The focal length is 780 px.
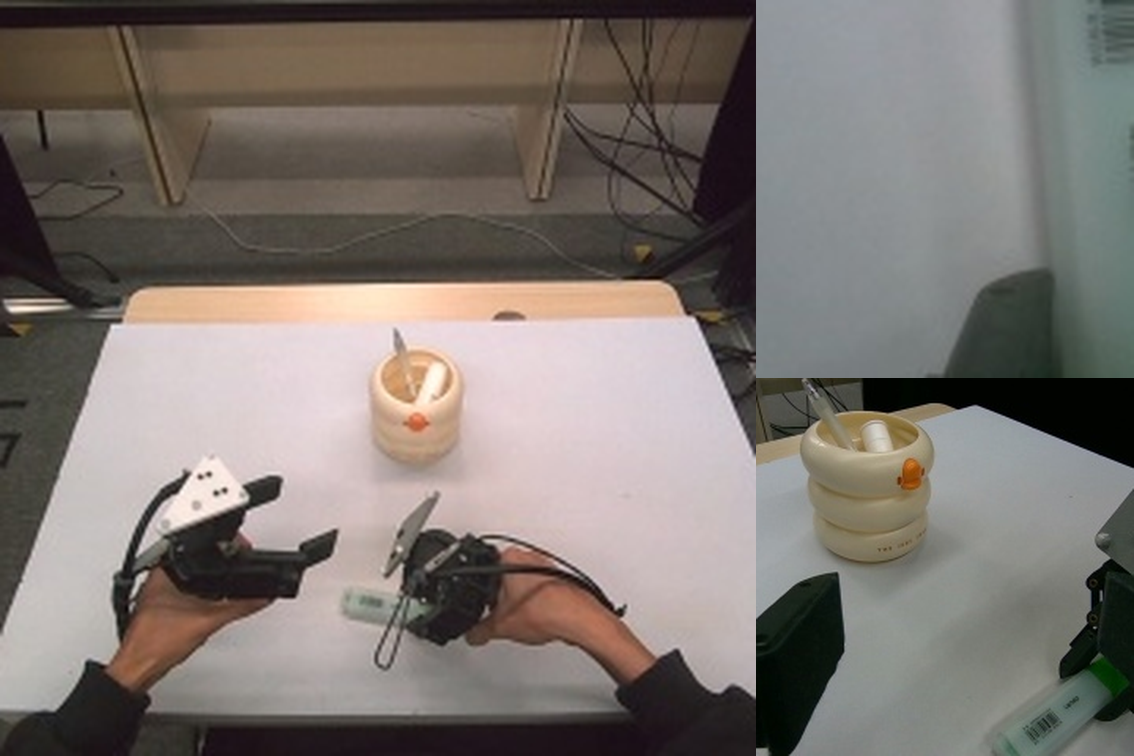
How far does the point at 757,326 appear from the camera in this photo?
0.117m

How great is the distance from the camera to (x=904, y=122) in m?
0.118

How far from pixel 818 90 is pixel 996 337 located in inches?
2.24

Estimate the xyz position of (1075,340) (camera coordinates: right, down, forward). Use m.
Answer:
(0.016, 0.018, 0.091)

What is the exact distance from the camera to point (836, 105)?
121mm

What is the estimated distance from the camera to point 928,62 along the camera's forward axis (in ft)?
0.390

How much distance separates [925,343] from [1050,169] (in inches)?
1.24

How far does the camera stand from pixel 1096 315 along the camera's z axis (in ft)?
0.303

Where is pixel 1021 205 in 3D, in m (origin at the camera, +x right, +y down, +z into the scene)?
(0.011, 0.002, 0.112)

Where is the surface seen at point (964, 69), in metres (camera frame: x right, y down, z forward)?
(0.003, -0.017, 0.118)

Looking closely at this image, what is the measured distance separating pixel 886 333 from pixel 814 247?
0.054 ft

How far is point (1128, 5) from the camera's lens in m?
0.098

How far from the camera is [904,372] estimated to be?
4.39 inches

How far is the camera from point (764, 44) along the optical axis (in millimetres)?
125

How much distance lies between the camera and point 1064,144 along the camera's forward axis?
0.098 metres

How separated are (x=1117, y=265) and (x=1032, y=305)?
0.013 m

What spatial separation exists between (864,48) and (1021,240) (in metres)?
0.037
